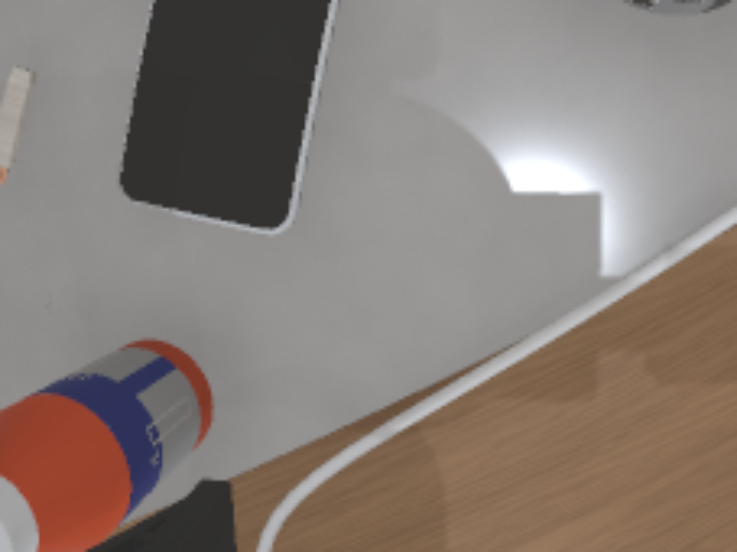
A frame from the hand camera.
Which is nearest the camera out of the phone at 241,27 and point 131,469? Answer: point 131,469
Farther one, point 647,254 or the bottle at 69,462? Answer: point 647,254
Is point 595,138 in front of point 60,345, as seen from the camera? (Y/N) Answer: Y.
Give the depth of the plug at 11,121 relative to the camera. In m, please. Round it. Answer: 0.29
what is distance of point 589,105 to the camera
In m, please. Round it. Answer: 0.27
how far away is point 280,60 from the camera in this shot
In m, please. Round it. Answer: 0.27
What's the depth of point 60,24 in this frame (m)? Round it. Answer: 0.29
